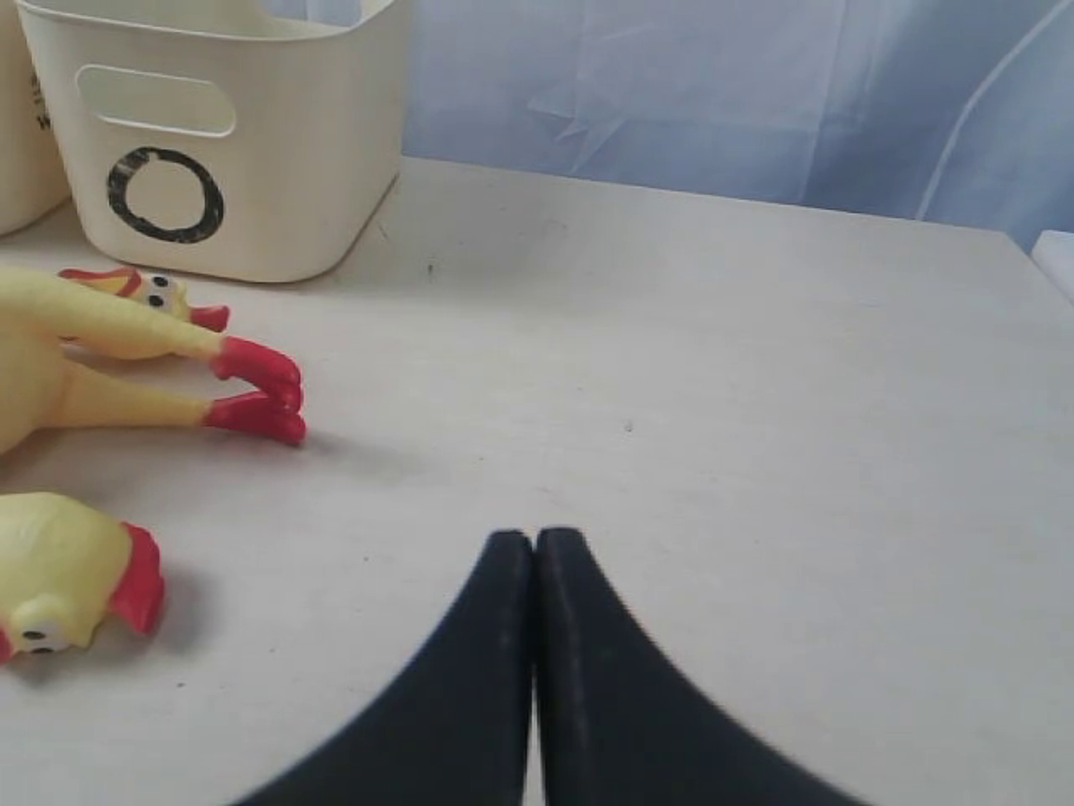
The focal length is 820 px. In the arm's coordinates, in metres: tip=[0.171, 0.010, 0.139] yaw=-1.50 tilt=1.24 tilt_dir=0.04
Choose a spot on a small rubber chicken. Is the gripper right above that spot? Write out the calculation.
Small rubber chicken: pixel (51, 390)
Spot straight below the gripper: below the picture
Gap right in the picture: about -0.186 m
Gap up in the picture: about 0.194 m
Picture right, in the arm's axes = (cos(yaw), sin(yaw)) = (cos(-1.50), sin(-1.50)) = (0.071, -0.997)
Picture up, in the arm's axes = (-sin(yaw), cos(yaw)) = (0.997, 0.071)
Move = gap right * picture right + gap up * picture up = -0.186 * (0.071, -0.997) + 0.194 * (0.997, 0.071) = (0.180, 0.199) m
Target = tip + move = (0.171, 0.010) + (0.180, 0.199) = (0.351, 0.209) m
Length of the move = sqrt(0.180^2 + 0.199^2) = 0.268 m
Lined up (within 0.02 m)? 0.268 >= 0.02, so no
